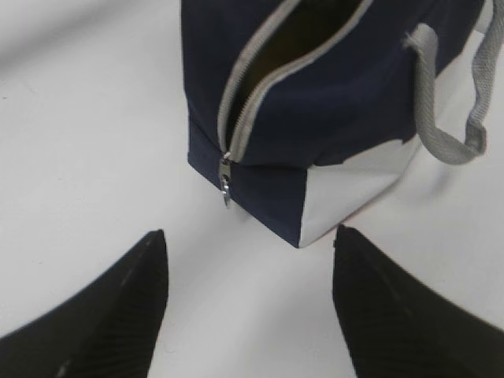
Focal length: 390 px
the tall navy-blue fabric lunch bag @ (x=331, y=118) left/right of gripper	Right
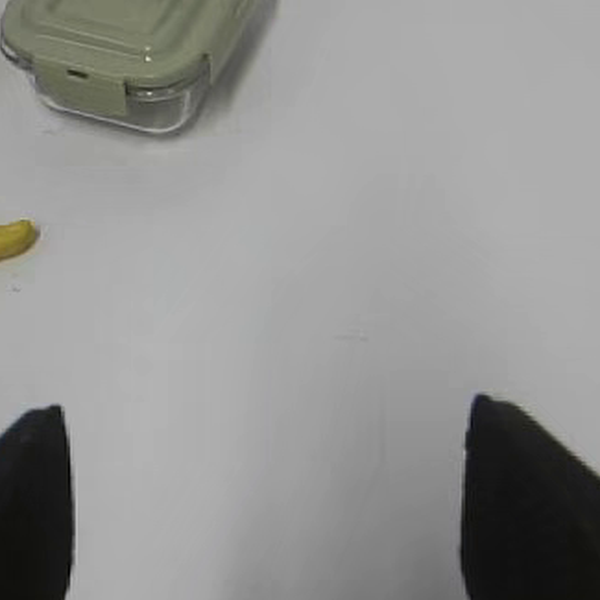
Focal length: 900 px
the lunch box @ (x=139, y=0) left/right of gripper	Left
